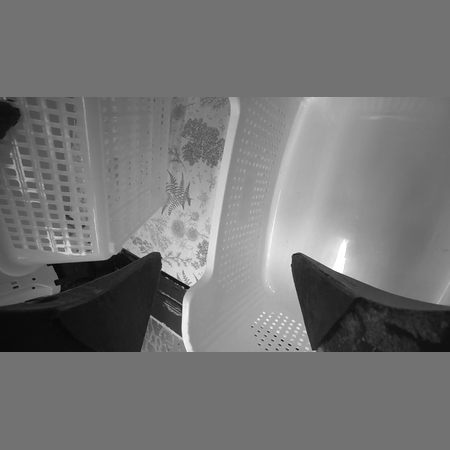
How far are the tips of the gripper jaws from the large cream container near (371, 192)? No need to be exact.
roughly 10 in

